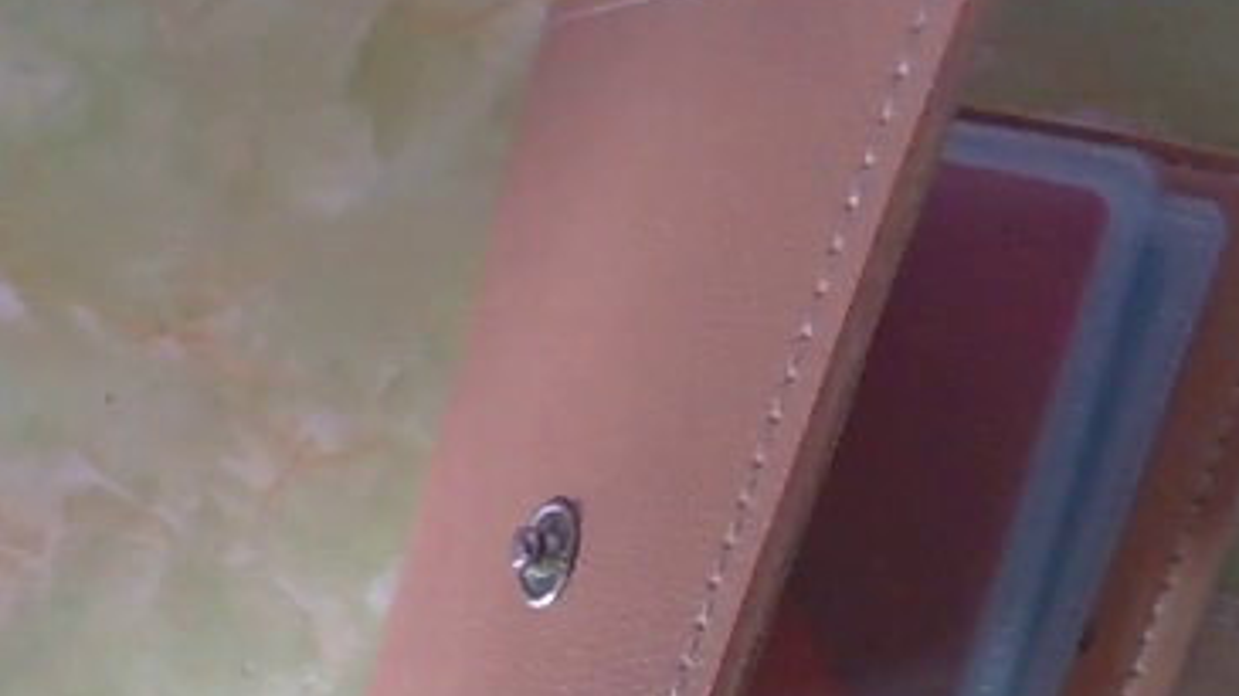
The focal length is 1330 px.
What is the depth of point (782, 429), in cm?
10.3
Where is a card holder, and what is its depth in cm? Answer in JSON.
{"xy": [738, 113], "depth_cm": 12.0}
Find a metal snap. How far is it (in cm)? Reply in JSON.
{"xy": [548, 541], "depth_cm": 13.1}
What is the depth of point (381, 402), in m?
0.171
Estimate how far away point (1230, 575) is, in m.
0.131
